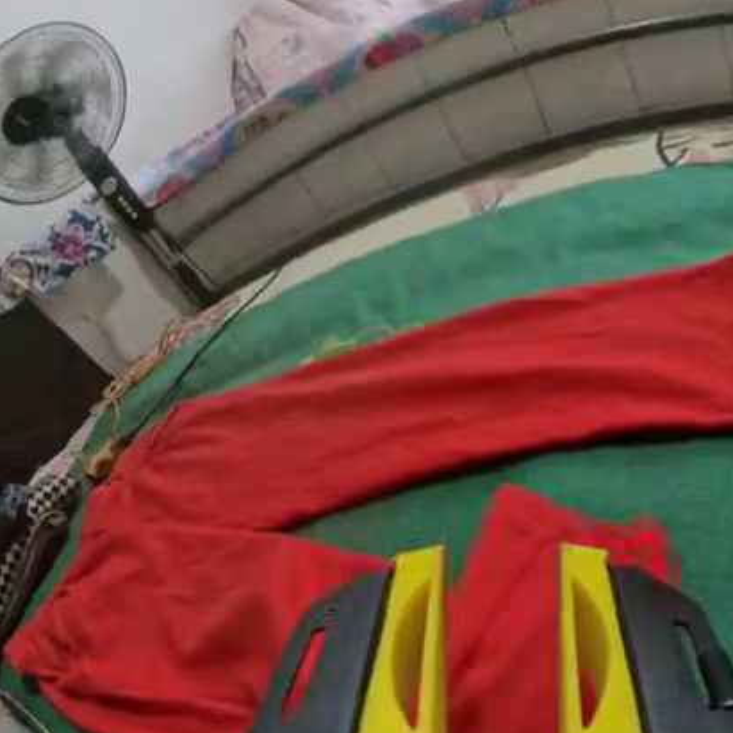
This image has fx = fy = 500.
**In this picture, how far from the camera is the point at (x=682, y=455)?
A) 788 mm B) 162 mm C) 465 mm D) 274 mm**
D)

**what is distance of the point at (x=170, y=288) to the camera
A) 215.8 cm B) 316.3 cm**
A)

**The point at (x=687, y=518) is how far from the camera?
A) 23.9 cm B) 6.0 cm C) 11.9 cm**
A)

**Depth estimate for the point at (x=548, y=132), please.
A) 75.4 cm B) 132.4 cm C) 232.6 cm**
B)

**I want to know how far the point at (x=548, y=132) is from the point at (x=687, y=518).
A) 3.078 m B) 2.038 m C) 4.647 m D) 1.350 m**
D)

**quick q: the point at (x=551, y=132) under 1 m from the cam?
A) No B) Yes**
A)

